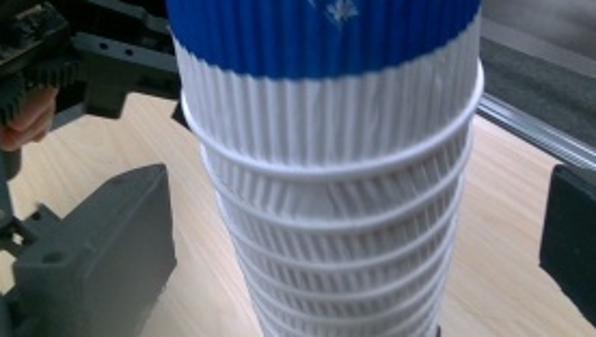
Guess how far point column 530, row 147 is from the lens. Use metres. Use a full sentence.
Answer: Relative to the camera, point column 530, row 147 sits at a depth of 0.484 m.
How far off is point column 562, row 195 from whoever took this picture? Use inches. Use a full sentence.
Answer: The z-distance from the camera to point column 562, row 195 is 3.4 in.
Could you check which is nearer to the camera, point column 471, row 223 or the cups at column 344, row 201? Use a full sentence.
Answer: In the depth comparison of point column 471, row 223 and the cups at column 344, row 201, the closer one is the cups at column 344, row 201.
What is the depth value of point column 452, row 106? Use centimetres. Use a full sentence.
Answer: In camera coordinates, point column 452, row 106 has a depth of 10.3 cm.
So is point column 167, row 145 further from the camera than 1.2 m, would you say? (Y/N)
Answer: N
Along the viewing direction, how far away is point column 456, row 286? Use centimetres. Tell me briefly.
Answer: The depth of point column 456, row 286 is 38.9 cm.
